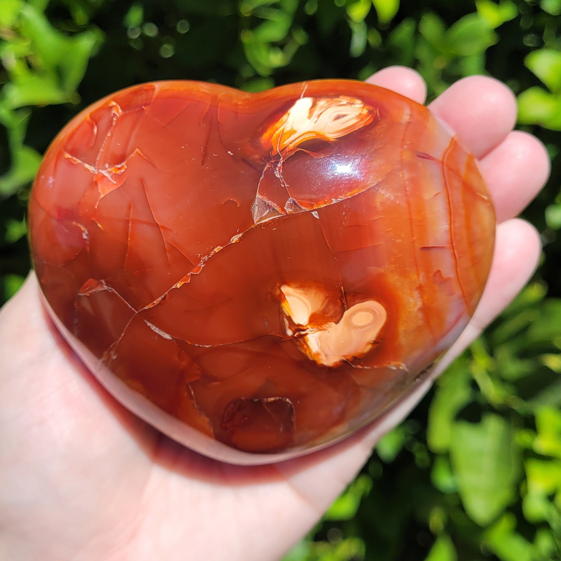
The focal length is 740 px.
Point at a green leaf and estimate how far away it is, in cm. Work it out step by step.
Location: (485, 467)
Edge pixels: (483, 416), (487, 524)
Span in pixels = √((487 − 483)² + (524 − 416)²) = 108 px
Real span ≈ 4.5 cm
Distance = focal length × real span / span in pixels = 740 × 4.5 / 108 = 30.8 cm
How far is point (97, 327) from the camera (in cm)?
27.2
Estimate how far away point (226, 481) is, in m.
0.34
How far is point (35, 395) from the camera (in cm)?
31.0
